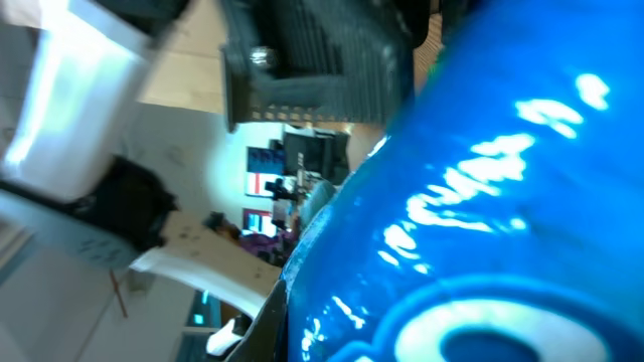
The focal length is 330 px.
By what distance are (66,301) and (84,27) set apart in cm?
248.5

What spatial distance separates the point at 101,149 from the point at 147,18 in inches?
4.89

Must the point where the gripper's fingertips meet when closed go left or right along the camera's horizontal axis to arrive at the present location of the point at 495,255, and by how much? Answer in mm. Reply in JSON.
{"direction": "right", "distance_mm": 34}

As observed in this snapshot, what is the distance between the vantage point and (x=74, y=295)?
209.6cm

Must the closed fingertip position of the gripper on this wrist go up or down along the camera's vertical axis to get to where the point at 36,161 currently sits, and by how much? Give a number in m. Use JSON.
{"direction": "up", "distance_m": 0.049}

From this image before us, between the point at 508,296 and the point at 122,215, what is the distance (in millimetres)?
335

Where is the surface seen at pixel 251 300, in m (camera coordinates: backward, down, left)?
(-0.401, 0.149, 0.084)

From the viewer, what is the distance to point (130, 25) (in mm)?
187

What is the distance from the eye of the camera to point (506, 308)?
0.062 m

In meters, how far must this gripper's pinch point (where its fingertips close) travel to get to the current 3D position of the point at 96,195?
0.293

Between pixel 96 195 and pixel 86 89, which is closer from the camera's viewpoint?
pixel 86 89

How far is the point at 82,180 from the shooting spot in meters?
0.274

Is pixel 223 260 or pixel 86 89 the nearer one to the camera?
pixel 86 89

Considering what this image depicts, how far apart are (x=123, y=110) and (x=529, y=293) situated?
0.855 feet

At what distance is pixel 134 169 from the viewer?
342mm

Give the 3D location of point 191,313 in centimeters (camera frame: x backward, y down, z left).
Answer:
(-313.4, 129.1, 123.0)

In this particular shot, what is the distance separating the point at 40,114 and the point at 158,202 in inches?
5.49

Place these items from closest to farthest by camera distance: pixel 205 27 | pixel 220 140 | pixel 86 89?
pixel 86 89 → pixel 205 27 → pixel 220 140

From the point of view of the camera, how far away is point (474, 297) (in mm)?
63

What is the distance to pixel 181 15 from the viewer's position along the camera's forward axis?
7.31 inches

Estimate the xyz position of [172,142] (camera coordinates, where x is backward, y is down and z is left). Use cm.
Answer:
(-331.4, -38.1, 149.3)

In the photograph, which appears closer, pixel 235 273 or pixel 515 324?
pixel 515 324

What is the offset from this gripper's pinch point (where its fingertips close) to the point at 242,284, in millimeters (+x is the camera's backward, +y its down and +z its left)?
(-297, 91, 92)

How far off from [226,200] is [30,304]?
156.7 cm

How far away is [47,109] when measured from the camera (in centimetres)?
22.8

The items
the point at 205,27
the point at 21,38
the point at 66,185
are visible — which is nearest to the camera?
the point at 66,185

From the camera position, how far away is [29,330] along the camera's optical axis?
175.2 centimetres
